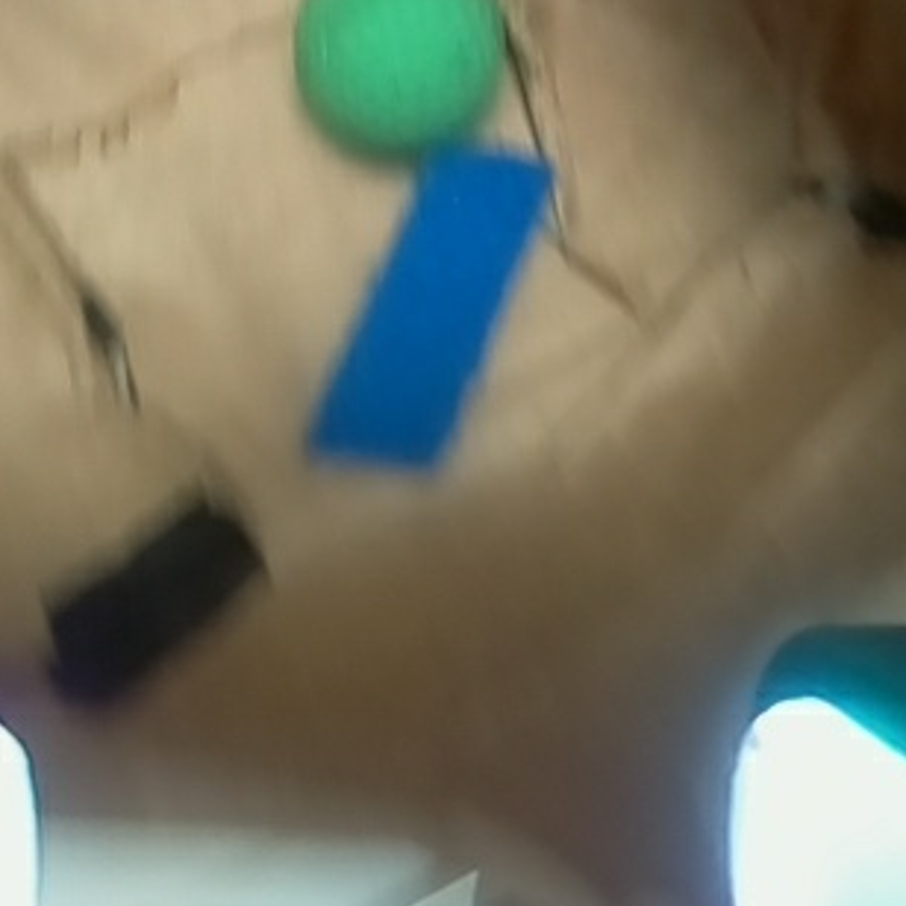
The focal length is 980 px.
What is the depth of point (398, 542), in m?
0.22
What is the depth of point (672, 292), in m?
0.21
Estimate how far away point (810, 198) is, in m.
0.21
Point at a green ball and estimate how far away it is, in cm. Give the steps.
Pixel: (395, 45)
Edge pixels: (295, 48), (504, 48)
Size in pixels = 504 − 295 = 209 px
Real size ≈ 3.8 cm
Distance = focal length × real size ÷ size in pixels = 980 × 3.8 ÷ 209 = 17.8 cm
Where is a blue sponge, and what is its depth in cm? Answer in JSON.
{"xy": [433, 304], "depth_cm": 19.6}
